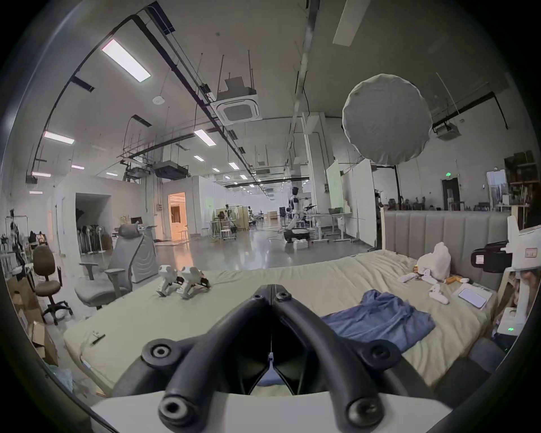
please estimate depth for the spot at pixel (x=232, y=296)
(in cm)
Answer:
79.7 cm
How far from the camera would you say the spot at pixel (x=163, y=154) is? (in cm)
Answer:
614.1 cm
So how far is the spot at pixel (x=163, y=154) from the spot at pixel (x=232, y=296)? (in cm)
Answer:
801.8 cm
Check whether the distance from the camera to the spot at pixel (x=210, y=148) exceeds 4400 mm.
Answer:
yes
